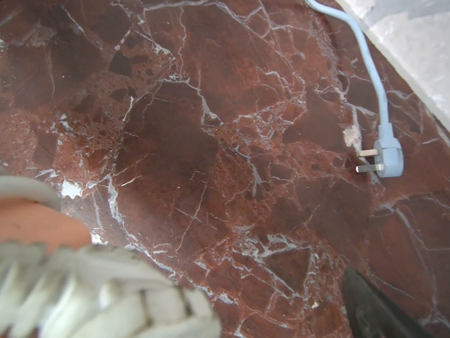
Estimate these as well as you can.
**Would you say the plug at (387, 151) is left or right of the gripper?**
Right

**wrist view, fingers at the plug at (387, 151), up or down?**
Up

**Can you tell how far the plug at (387, 151) is from the camera? No need to be exact.**
19 cm

